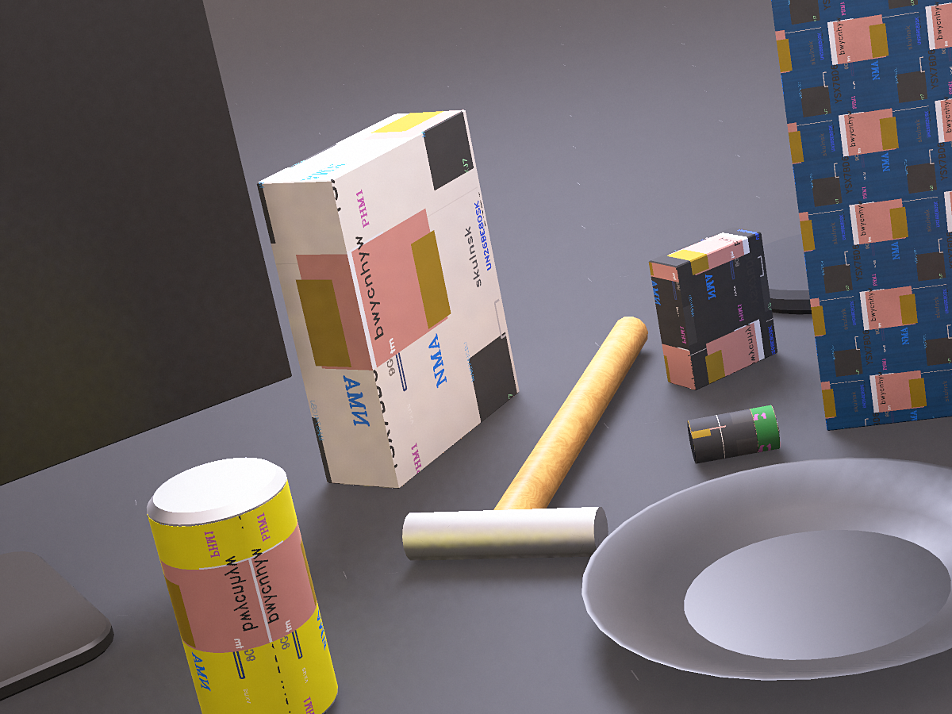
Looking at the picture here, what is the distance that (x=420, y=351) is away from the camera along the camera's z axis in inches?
42.93

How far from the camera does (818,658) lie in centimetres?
79.4

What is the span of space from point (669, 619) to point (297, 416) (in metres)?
0.449

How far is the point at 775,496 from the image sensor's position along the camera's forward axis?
93.5cm

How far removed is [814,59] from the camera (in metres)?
0.960

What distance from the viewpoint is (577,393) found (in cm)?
109.9

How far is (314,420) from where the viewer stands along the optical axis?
3.576ft

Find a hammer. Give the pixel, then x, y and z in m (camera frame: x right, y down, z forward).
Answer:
(538, 479), at (0.035, 0.069, 0.992)

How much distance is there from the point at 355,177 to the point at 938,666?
1.463ft

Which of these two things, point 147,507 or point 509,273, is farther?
point 509,273

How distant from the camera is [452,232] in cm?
111.8

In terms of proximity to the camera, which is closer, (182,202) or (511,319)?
(182,202)

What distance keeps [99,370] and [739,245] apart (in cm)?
41.7

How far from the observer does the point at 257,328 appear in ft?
3.398

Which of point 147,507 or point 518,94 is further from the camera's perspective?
point 518,94

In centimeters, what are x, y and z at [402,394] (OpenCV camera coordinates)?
(-4.5, 2.3, 107.6)

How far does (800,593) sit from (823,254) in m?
0.229

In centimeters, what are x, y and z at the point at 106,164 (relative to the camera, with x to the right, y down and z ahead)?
(-20.4, -10.6, 96.8)

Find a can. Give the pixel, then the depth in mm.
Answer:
(243,589), 793 mm
